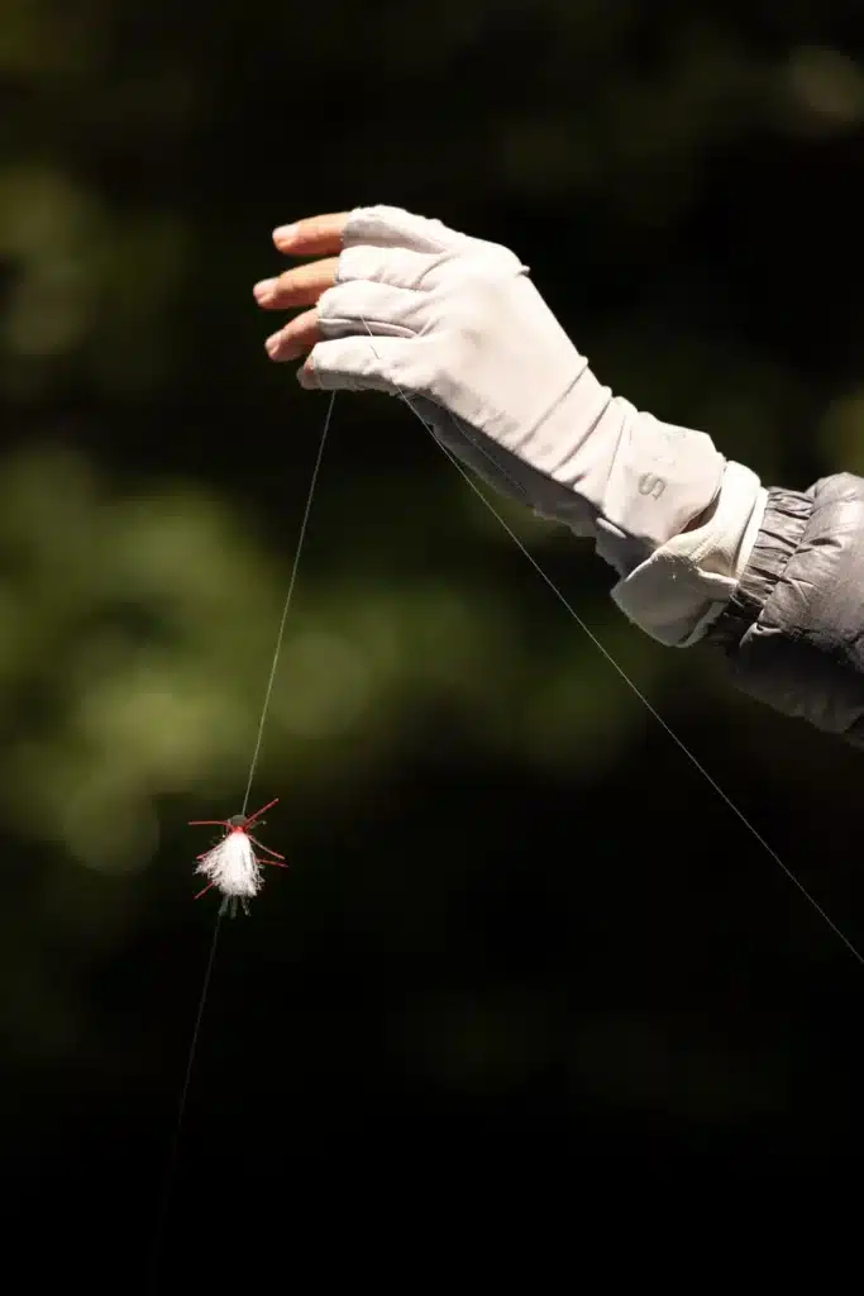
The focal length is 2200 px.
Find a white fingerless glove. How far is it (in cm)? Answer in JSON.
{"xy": [535, 413], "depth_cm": 88.7}
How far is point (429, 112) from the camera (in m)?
1.167
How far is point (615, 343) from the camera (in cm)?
115.9
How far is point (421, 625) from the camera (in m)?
1.139
